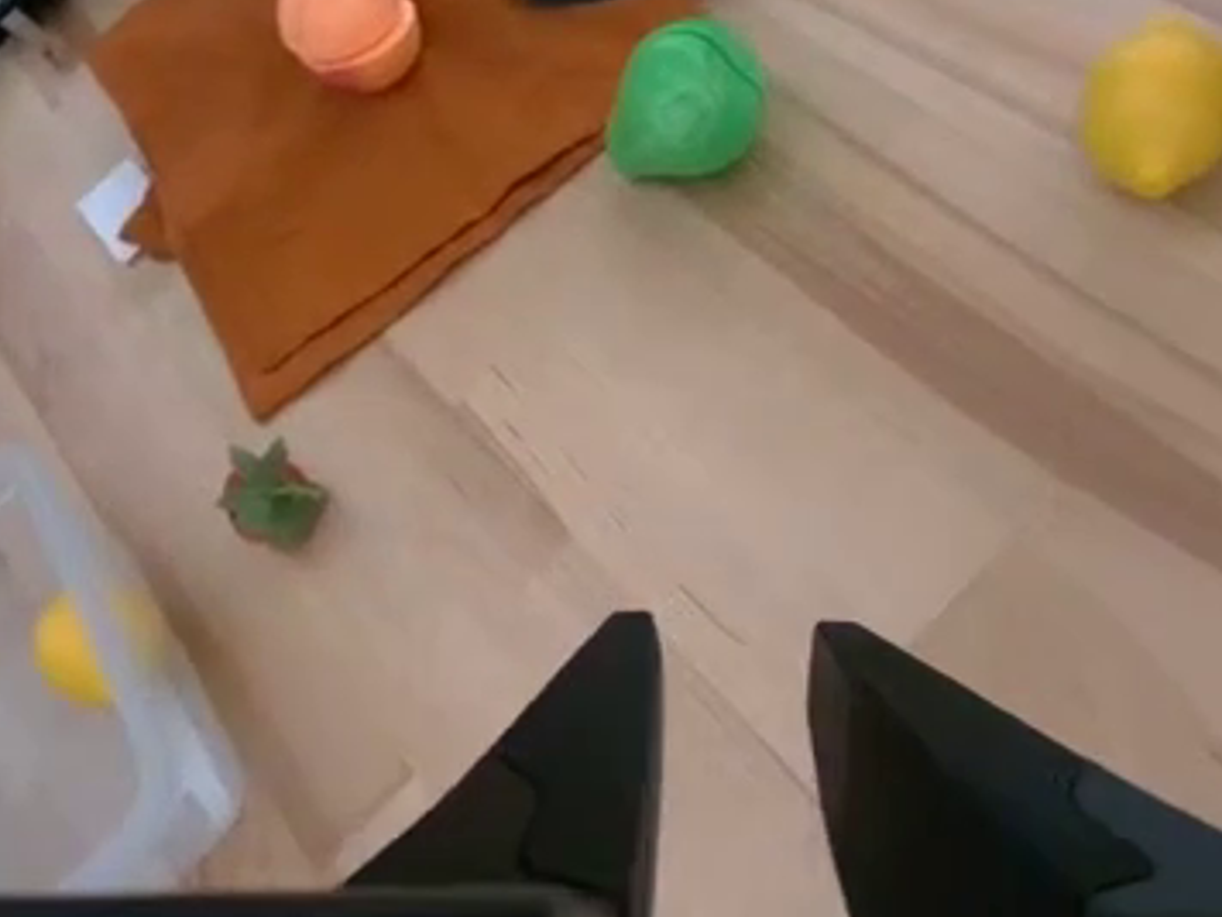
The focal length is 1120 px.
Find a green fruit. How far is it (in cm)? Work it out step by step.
Position in the image: (691, 91)
Endpoints: (686, 22), (686, 176)
Apparent size = 176 - 22 = 154 px
Real size ~ 4.9 cm
Depth = focal length * real size / apparent size = 1120 * 4.9 / 154 = 35.6 cm
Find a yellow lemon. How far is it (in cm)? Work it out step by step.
Position in the image: (1161, 91)
Endpoints: (1119, 46), (1203, 172)
Apparent size = sqrt((1203 - 1119)**2 + (172 - 46)**2) = 151 px
Real size ~ 4.3 cm
Depth = focal length * real size / apparent size = 1120 * 4.3 / 151 = 31.9 cm
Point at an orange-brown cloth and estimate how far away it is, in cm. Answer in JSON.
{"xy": [331, 194], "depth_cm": 46.3}
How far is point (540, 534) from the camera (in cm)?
37.9
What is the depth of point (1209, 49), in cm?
30.7
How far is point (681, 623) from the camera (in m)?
0.35
